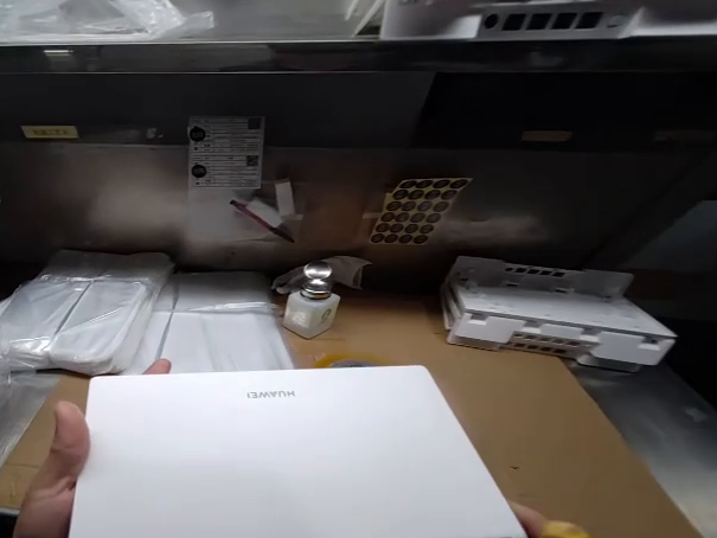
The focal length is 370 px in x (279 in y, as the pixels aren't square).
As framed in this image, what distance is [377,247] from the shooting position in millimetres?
666

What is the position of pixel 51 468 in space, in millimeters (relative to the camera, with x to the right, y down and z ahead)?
(-142, 126, 123)

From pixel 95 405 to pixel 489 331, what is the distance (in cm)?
51.9

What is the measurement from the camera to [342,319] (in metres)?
0.595

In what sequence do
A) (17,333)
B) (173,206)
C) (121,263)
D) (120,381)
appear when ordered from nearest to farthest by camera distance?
(120,381) → (17,333) → (121,263) → (173,206)

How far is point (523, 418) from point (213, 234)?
623mm

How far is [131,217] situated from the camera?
23.91 inches

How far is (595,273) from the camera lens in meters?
0.699

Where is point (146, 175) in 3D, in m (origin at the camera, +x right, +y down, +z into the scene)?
(-0.346, -0.221, 0.611)

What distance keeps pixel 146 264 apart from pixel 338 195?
1.096 ft

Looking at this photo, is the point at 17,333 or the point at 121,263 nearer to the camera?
the point at 17,333

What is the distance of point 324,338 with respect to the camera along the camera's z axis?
0.543 m

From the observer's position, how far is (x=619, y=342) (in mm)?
599

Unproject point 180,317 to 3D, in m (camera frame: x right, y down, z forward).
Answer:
(-0.249, 0.084, 0.500)

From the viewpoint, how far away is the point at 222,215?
626 millimetres

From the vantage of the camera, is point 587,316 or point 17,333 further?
point 587,316

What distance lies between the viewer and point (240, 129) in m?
0.498

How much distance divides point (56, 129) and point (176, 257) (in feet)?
0.936

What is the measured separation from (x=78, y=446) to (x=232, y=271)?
1.720 ft

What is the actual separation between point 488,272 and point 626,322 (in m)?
0.175

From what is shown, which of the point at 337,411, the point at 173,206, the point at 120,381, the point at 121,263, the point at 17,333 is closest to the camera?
the point at 120,381

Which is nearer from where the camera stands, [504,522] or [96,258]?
[504,522]

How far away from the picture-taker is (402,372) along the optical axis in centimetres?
26.9
